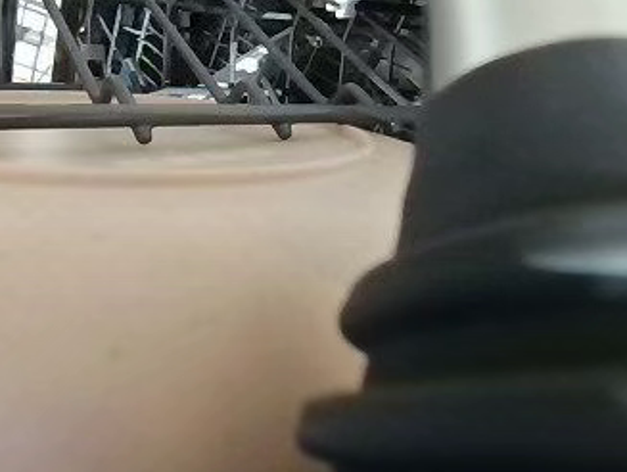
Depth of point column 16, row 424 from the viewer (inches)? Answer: 2.7 in.
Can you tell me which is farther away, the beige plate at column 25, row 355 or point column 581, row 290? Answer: The beige plate at column 25, row 355.
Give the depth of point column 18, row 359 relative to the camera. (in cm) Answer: 7.2 cm.
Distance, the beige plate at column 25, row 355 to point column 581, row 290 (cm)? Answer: 6.2 cm.
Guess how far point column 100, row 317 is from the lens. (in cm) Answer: 7.7 cm.
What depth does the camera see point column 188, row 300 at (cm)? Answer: 8.2 cm.
